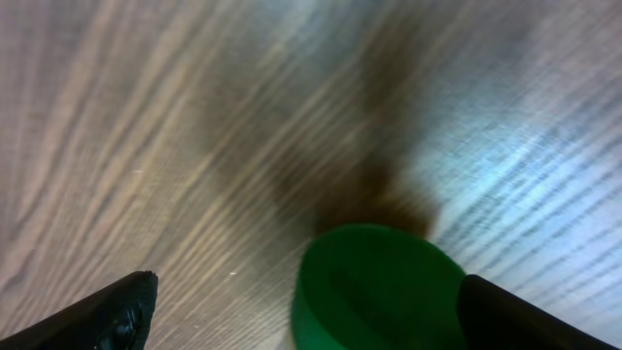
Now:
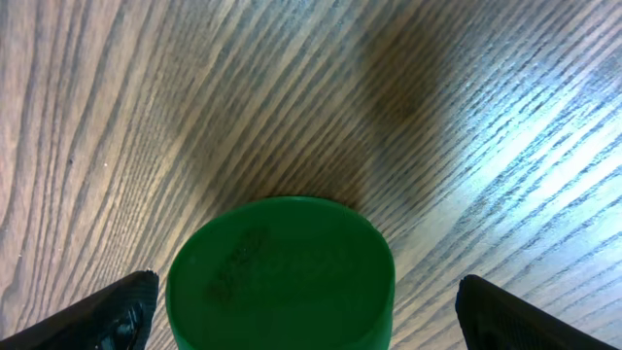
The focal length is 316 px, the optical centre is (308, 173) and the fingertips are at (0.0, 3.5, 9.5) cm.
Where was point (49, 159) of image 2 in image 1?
[85, 163]
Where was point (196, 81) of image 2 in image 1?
[232, 111]
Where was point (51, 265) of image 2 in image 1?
[62, 259]
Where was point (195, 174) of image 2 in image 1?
[218, 186]
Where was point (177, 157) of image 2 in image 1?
[205, 169]
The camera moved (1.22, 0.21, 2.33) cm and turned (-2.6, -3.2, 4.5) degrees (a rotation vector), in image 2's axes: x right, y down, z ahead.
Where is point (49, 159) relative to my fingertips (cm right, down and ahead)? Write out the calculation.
In image 1: (85, 163)
Lens distortion: small
With the camera's turn undone = (85, 163) rotated by (2.6, 3.2, -4.5) degrees = (110, 166)
Shift in x = 110 - 49 = 61 px
Pixels from centre = 110 - 308 = -198 px
Depth = (focal length × move right - pixels from centre × move ahead) / shift = (316 × 1.22 - (-198) × 2.33) / 61 = (385.52 - (-461.34)) / 61 = 846.86 / 61 = 13.9 cm
Right of the camera = (x - centre x) × depth / focal length = (49 - 308) × 13.9 / 316 = -11.4 cm
Down from the camera = (y - centre y) × depth / focal length = (159 - 173) × 13.9 / 316 = -0.6 cm
Offset = (right, down, depth) - fingertips = (-11.4, -0.6, 13.9) - (0.0, 3.5, 9.5) = (-11.4, -4.1, 4.4) cm
Between the fingers? no
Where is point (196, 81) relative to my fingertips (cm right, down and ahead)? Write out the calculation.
In image 1: (232, 111)
Lens distortion: small
With the camera's turn undone = (232, 111) rotated by (2.6, 3.2, -4.5) degrees = (245, 102)
Shift in x = 245 - 196 = 49 px
Pixels from centre = 245 - 308 = -63 px
Depth = (focal length × move right - pixels from centre × move ahead) / shift = (316 × 1.22 - (-63) × 2.33) / 49 = (385.52 - (-146.79)) / 49 = 532.31 / 49 = 10.9 cm
Right of the camera = (x - centre x) × depth / focal length = (196 - 308) × 10.9 / 316 = -3.9 cm
Down from the camera = (y - centre y) × depth / focal length = (81 - 173) × 10.9 / 316 = -3.2 cm
Offset = (right, down, depth) - fingertips = (-3.9, -3.2, 10.9) - (0.0, 3.5, 9.5) = (-3.9, -6.7, 1.4) cm
Between the fingers? no
